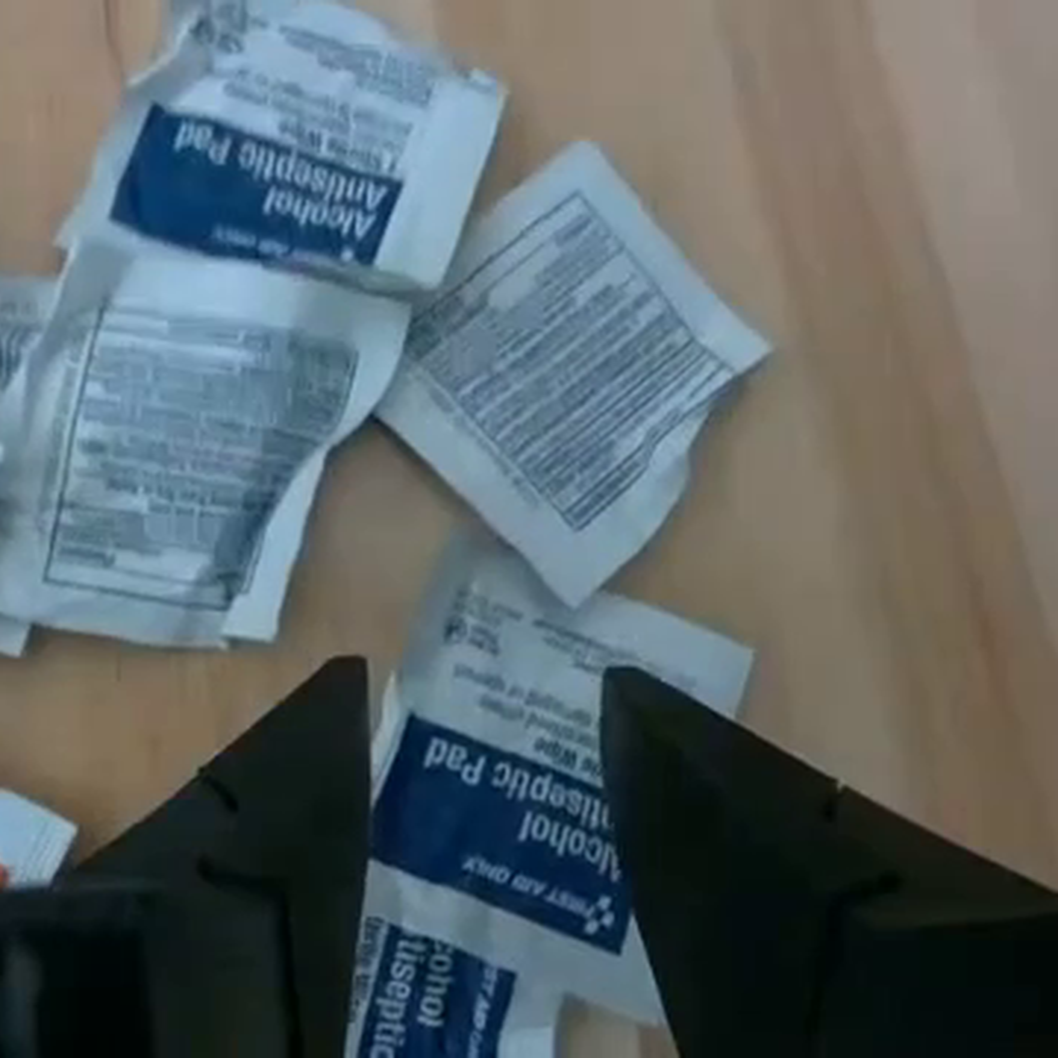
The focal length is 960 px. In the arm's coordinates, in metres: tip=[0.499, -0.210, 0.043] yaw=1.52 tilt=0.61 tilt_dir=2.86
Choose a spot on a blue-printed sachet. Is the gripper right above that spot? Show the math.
Blue-printed sachet: pixel (474, 809)
Spot straight below the gripper: (474, 712)
Offset right in the picture ≈ 0.001 m
Offset up in the picture ≈ -0.012 m
Picture right, in the arm's axes = (cos(yaw), sin(yaw)) = (cos(1.52), sin(1.52)) = (0.051, 0.999)
Picture up, in the arm's axes = (-sin(yaw), cos(yaw)) = (-0.999, 0.051)
Move = offset right · picture right + offset up · picture up = 0.001 · (0.051, 0.999) + (-0.012) · (-0.999, 0.051) = (0.012, 0.000) m
Target = tip + move = (0.499, -0.210) + (0.012, 0.000) = (0.511, -0.210) m
Length of the move = √(0.012² + 0.000²) = 0.012 m
Lined up (within 0.02 m)? 0.012 < 0.02, so yes
